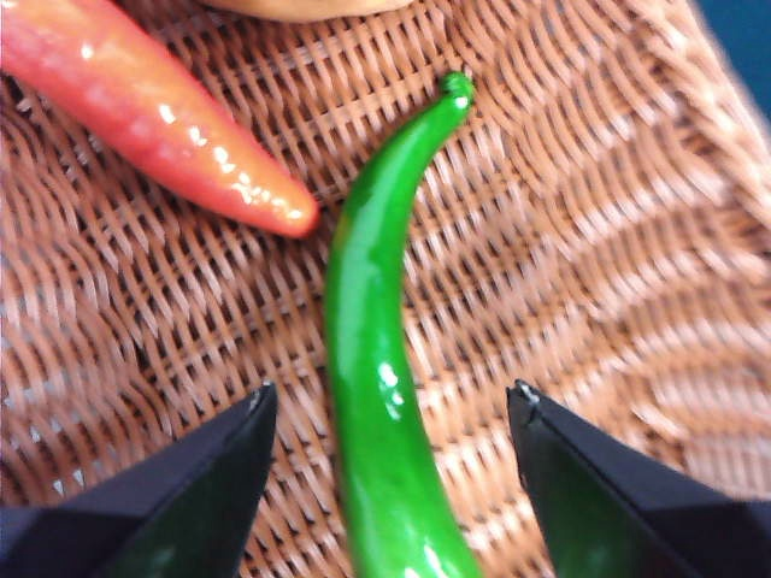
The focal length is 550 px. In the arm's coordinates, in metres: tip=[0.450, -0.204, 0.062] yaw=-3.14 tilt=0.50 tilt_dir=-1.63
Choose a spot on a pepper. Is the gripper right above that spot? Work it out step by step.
Pepper: pixel (382, 373)
Going straight down, the gripper lands at: (393, 398)
Gap right in the image ≈ -0.002 m
Gap up in the image ≈ 0.006 m
Image right, in the arm's axes = (cos(yaw), sin(yaw)) = (cos(-3.14), sin(-3.14)) = (-1.000, -0.002)
Image up, in the arm's axes = (-sin(yaw), cos(yaw)) = (0.002, -1.000)
Move = gap right × image right + gap up × image up = -0.002 × (-1.000, -0.002) + 0.006 × (0.002, -1.000) = (0.002, -0.006) m
New position = tip + move = (0.450, -0.204) + (0.002, -0.006) = (0.452, -0.210) m
Distance to move = √(0.002² + (-0.006)²) = 0.006 m
Lined up (within 0.02 m)? 0.006 < 0.02, so yes
